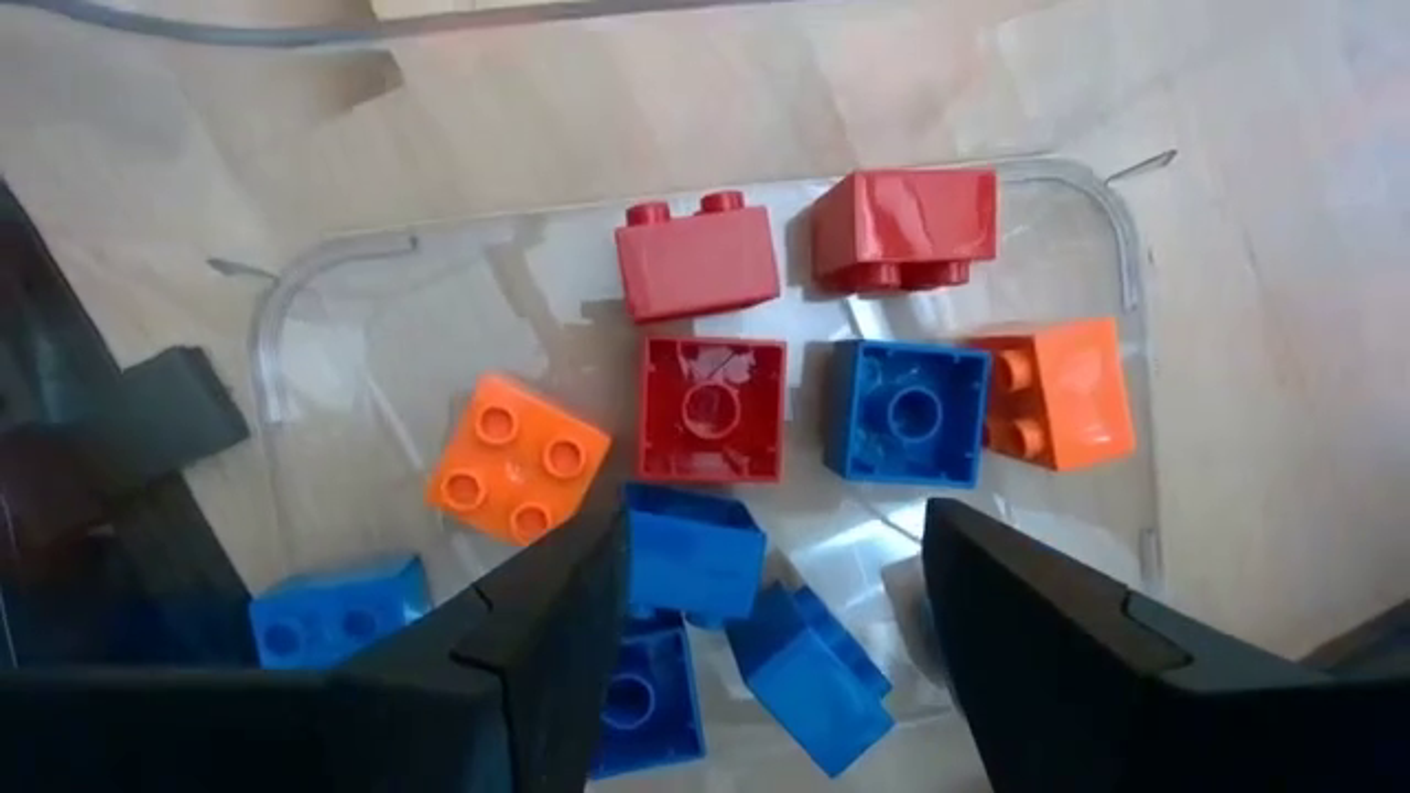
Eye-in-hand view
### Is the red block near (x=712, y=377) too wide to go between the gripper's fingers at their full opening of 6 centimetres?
No

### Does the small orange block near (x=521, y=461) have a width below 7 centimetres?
Yes

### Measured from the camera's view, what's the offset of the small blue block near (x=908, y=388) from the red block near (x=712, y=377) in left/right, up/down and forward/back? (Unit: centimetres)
4.5 centimetres to the right, then 0.2 centimetres down, then 0.6 centimetres forward

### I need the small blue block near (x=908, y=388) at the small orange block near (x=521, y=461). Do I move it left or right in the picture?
Left

